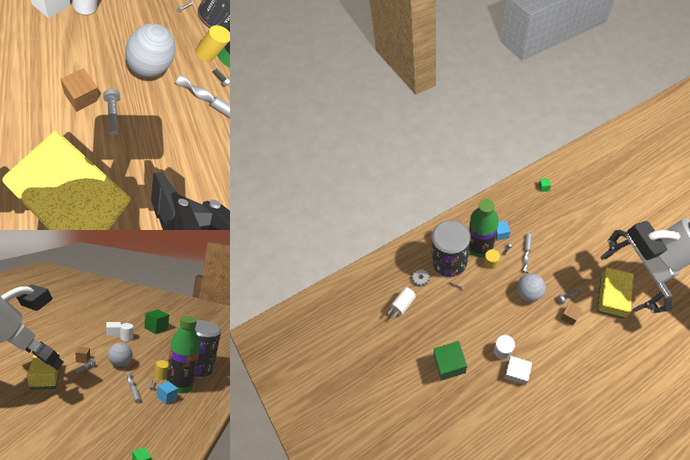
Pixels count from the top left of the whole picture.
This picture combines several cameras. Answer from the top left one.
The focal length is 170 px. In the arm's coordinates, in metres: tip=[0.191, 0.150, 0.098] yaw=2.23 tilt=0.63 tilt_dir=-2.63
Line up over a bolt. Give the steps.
Bolt: pixel (112, 109)
Spot straight below the gripper: (74, 186)
Error right in the picture ≈ 0.032 m
Error up in the picture ≈ 0.083 m
Picture right, in the arm's axes = (cos(yaw), sin(yaw)) = (cos(2.23), sin(2.23)) = (-0.612, 0.790)
Picture up, in the arm's axes = (-sin(yaw), cos(yaw)) = (-0.790, -0.612)
Move = error right × picture right + error up × picture up = 0.032 × (-0.612, 0.790) + 0.083 × (-0.790, -0.612) = (-0.085, -0.026) m
New position = tip + move = (0.191, 0.150) + (-0.085, -0.026) = (0.106, 0.124) m
Length of the move = √((-0.085)² + (-0.026)²) = 0.089 m
Lined up before moving (within 0.02 m)? 0.089 ≥ 0.02, so no
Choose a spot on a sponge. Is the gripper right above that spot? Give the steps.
Sponge: pixel (67, 194)
Spot straight below the gripper: (74, 186)
Error right in the picture ≈ -0.004 m
Error up in the picture ≈ -0.006 m
Picture right, in the arm's axes = (cos(yaw), sin(yaw)) = (cos(2.23), sin(2.23)) = (-0.612, 0.790)
Picture up, in the arm's axes = (-sin(yaw), cos(yaw)) = (-0.790, -0.612)
Move = error right × picture right + error up × picture up = -0.004 × (-0.612, 0.790) + (-0.006) × (-0.790, -0.612) = (0.007, 0.001) m
New position = tip + move = (0.191, 0.150) + (0.007, 0.001) = (0.198, 0.151) m
Length of the move = √(0.007² + 0.001²) = 0.007 m
Lined up (within 0.02 m)? 0.007 < 0.02, so yes
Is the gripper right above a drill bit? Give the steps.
Drill bit: pixel (213, 101)
Spot straight below the gripper: (74, 186)
Error right in the picture ≈ 0.155 m
Error up in the picture ≈ 0.105 m
Picture right, in the arm's axes = (cos(yaw), sin(yaw)) = (cos(2.23), sin(2.23)) = (-0.612, 0.790)
Picture up, in the arm's axes = (-sin(yaw), cos(yaw)) = (-0.790, -0.612)
Move = error right × picture right + error up × picture up = 0.155 × (-0.612, 0.790) + 0.105 × (-0.790, -0.612) = (-0.178, 0.058) m
New position = tip + move = (0.191, 0.150) + (-0.178, 0.058) = (0.013, 0.208) m
Length of the move = √((-0.178)² + 0.058²) = 0.187 m
Lined up (within 0.02 m)? 0.187 ≥ 0.02, so no
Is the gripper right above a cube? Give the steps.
Cube: pixel (79, 89)
Spot straight below the gripper: (74, 186)
Error right in the picture ≈ -0.004 m
Error up in the picture ≈ 0.094 m
Picture right, in the arm's axes = (cos(yaw), sin(yaw)) = (cos(2.23), sin(2.23)) = (-0.612, 0.790)
Picture up, in the arm's axes = (-sin(yaw), cos(yaw)) = (-0.790, -0.612)
Move = error right × picture right + error up × picture up = -0.004 × (-0.612, 0.790) + 0.094 × (-0.790, -0.612) = (-0.072, -0.061) m
New position = tip + move = (0.191, 0.150) + (-0.072, -0.061) = (0.119, 0.089) m
Length of the move = √((-0.072)² + (-0.061)²) = 0.094 m
Lined up (within 0.02 m)? 0.094 ≥ 0.02, so no
